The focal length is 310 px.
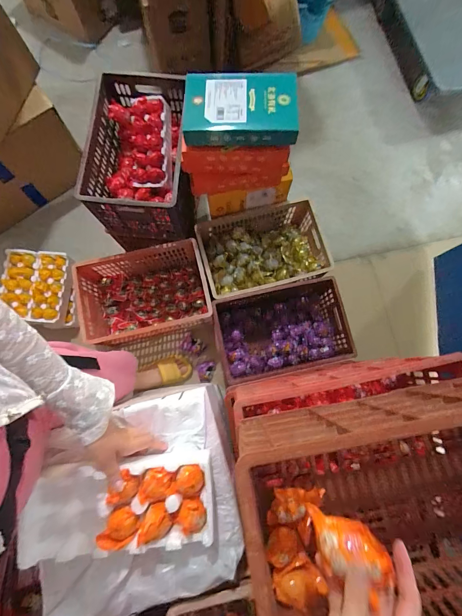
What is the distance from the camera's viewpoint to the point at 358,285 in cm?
143.8

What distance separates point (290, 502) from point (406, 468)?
227 mm

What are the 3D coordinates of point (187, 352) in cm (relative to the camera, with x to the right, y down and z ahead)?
(-18.8, 19.0, 131.9)

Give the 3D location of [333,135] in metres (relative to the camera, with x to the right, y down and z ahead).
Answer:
(0.507, -0.857, 1.516)

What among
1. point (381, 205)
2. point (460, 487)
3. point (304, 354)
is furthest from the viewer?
point (381, 205)

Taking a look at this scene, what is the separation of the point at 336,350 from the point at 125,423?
855 mm

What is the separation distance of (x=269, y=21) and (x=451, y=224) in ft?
4.065

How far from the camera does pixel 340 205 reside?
1.517 m

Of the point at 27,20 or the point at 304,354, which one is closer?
the point at 304,354

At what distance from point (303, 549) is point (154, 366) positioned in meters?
0.899

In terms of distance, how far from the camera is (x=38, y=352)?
0.402 m

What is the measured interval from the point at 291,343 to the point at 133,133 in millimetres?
964

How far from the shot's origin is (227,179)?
3.252 ft

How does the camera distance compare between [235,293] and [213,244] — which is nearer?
[235,293]

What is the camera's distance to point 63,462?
54.2 cm

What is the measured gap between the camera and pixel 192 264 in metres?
1.321

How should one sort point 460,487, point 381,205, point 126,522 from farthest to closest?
point 381,205 > point 460,487 > point 126,522

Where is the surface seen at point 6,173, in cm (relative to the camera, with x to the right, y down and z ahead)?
(-82.9, -49.9, 113.0)

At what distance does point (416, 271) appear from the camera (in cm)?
131.8

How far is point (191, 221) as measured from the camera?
106.5 cm

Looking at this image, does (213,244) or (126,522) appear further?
(213,244)

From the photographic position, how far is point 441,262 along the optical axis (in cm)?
127.5

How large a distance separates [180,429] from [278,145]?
2.514 ft
